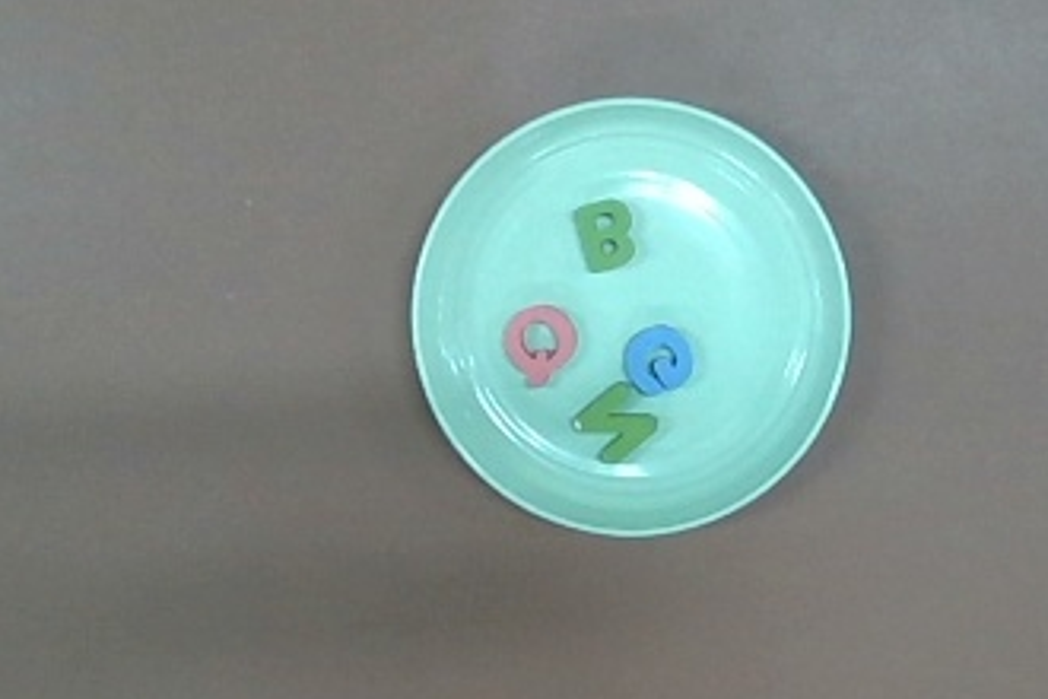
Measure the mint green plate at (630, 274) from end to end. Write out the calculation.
Actual size ≈ 19.9 cm
Edge pixels: (631, 100), (631, 535)
Apparent size = 535 - 100 = 435 px
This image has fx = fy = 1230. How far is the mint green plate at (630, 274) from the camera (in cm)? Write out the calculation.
Depth = focal length × actual size / apparent size = 1230 × 19.9 / 435 = 56.3 cm
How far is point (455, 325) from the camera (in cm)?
57.1
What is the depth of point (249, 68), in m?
0.567
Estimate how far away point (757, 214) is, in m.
0.566
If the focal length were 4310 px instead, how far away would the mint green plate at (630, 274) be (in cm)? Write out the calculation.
Depth = focal length × actual size / apparent size = 4310 × 19.9 / 435 = 197.2 cm
